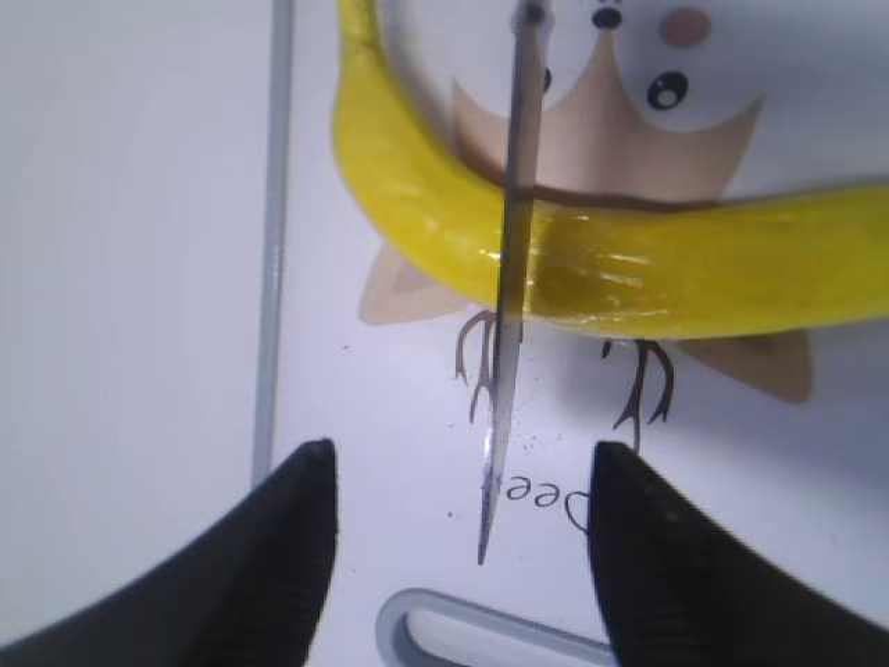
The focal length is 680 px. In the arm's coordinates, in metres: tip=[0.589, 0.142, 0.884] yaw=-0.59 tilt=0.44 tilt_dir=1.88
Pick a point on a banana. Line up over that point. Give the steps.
Banana: pixel (795, 263)
Spot straight below the gripper: (571, 386)
Offset right in the image: about 0.059 m
Offset up in the image: about 0.041 m
Image right, in the arm's axes = (cos(yaw), sin(yaw)) = (cos(-0.59), sin(-0.59)) = (0.831, -0.556)
Image up, in the arm's axes = (-sin(yaw), cos(yaw)) = (0.556, 0.831)
Move = offset right * image right + offset up * image up = 0.059 * (0.831, -0.556) + 0.041 * (0.556, 0.831) = (0.072, 0.001) m
New position = tip + move = (0.589, 0.142) + (0.072, 0.001) = (0.661, 0.143) m
Distance to move = sqrt(0.072^2 + 0.001^2) = 0.072 m
Lined up before moving (within 0.02 m)? 0.072 >= 0.02, so no
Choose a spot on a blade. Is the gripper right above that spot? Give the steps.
Blade: pixel (525, 110)
Spot straight below the gripper: (571, 386)
Offset right in the image: about -0.014 m
Offset up in the image: about 0.086 m
Image right, in the arm's axes = (cos(yaw), sin(yaw)) = (cos(-0.59), sin(-0.59)) = (0.831, -0.556)
Image up, in the arm's axes = (-sin(yaw), cos(yaw)) = (0.556, 0.831)
Move = offset right * image right + offset up * image up = -0.014 * (0.831, -0.556) + 0.086 * (0.556, 0.831) = (0.036, 0.079) m
New position = tip + move = (0.589, 0.142) + (0.036, 0.079) = (0.625, 0.221) m
Distance to move = sqrt(0.036^2 + 0.079^2) = 0.087 m
Lined up (within 0.02 m)? 0.087 >= 0.02, so no
